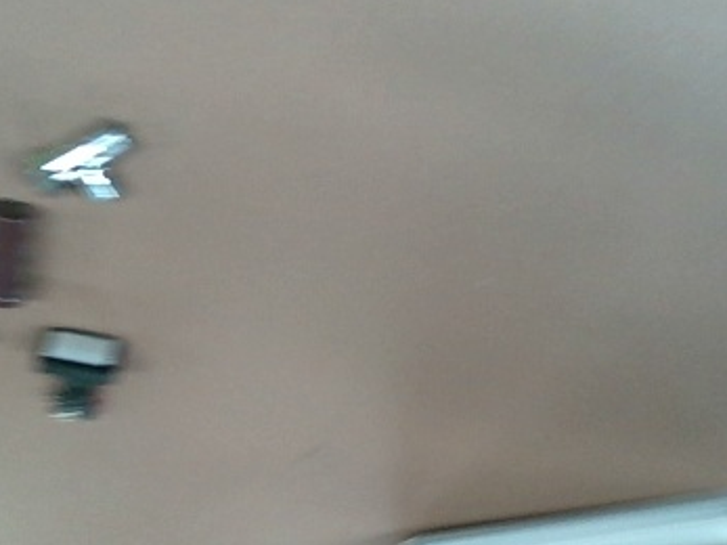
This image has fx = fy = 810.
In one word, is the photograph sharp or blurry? Blurry
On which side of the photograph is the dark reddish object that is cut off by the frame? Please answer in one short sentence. It is on the left side.
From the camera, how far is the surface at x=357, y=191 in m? 0.505 m
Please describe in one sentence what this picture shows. The picture shows a mostly bare brownish surface with a few small objects near the left side and part of a pale, light-coloured item at the lower right.
